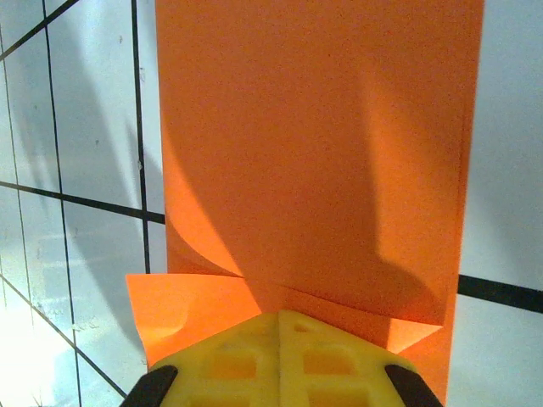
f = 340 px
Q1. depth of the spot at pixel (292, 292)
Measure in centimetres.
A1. 9.1 cm

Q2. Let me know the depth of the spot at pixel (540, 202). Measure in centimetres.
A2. 5.5 cm

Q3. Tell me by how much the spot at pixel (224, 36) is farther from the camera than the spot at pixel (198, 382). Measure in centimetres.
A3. 3.5 cm

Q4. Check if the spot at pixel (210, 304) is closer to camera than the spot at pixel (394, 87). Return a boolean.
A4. false

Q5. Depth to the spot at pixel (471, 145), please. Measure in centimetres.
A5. 6.0 cm

